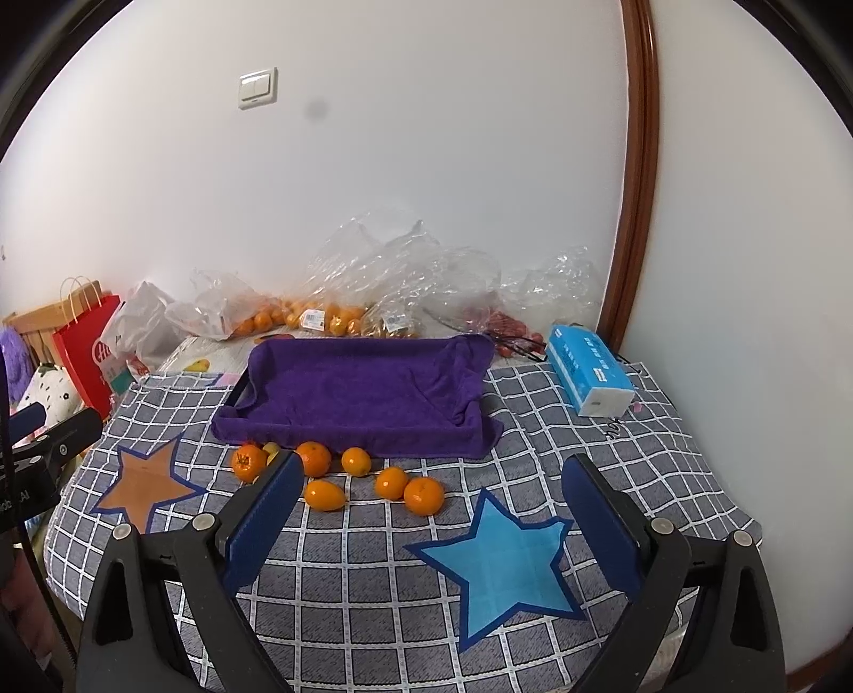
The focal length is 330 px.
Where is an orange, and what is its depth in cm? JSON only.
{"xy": [425, 494], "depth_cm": 29.6}
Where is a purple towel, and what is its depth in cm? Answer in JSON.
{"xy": [392, 398], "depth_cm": 44.5}
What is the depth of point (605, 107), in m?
0.46
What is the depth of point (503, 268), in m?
0.65
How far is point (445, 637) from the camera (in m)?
0.20
